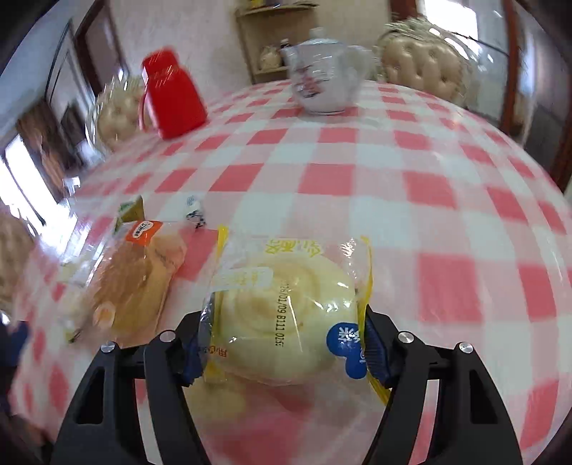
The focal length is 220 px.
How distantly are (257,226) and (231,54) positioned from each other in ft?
3.69

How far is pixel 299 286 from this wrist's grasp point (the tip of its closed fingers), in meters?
0.04

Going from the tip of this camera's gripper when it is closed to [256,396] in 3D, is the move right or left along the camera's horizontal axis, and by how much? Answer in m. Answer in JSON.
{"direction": "left", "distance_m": 0.019}

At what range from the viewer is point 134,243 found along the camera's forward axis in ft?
0.42

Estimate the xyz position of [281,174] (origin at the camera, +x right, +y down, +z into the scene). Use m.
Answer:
(-0.006, -0.071, 0.239)

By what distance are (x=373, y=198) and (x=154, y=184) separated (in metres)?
0.31

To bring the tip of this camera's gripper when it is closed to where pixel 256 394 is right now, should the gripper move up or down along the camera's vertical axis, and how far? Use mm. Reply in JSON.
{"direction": "down", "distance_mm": 54}

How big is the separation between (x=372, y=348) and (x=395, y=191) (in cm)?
16.0

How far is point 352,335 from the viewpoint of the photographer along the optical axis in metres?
0.08

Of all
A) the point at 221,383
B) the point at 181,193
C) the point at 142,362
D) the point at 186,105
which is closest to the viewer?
the point at 142,362

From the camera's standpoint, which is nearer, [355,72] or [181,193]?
[181,193]

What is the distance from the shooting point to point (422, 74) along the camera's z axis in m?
0.66

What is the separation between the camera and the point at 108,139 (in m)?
0.80

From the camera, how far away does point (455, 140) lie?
24.7cm

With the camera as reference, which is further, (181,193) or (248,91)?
(248,91)

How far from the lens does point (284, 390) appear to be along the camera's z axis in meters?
0.10

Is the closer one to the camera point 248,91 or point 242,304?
point 242,304

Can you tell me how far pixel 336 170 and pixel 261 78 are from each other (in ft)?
3.37

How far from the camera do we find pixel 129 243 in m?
0.13

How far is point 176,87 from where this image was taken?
1.191 ft

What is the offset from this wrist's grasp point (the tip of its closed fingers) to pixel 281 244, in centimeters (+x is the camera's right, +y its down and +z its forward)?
(-0.4, -3.3, -1.3)

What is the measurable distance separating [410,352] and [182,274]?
0.17 m

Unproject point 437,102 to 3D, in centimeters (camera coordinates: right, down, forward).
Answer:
(37.8, -33.9, 37.7)

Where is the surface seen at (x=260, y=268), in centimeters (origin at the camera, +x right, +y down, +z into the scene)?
(-1.2, 1.4, 10.2)

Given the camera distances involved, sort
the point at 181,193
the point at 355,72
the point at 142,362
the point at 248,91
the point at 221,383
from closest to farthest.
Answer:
the point at 142,362 → the point at 221,383 → the point at 181,193 → the point at 355,72 → the point at 248,91

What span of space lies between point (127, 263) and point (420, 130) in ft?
1.32

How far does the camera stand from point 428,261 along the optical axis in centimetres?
13.8
